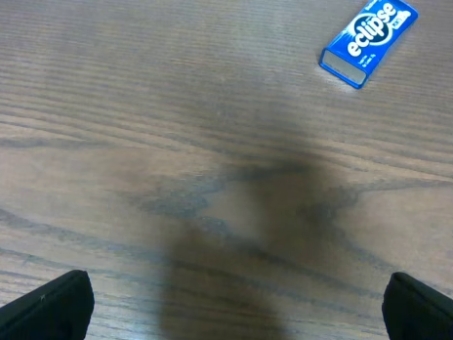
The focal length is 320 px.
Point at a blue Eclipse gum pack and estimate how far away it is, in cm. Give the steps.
Location: (351, 57)
Opposite edges: (350, 23), (385, 52)
Span in pixels = √((385 − 350)² + (52 − 23)²) = 45 px
True span ≈ 3.4 cm
Depth = focal length × true span ÷ span in pixels = 320 × 3.4 ÷ 45 = 24.2 cm
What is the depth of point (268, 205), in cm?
20.8
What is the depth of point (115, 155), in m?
0.221
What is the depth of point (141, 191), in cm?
21.1
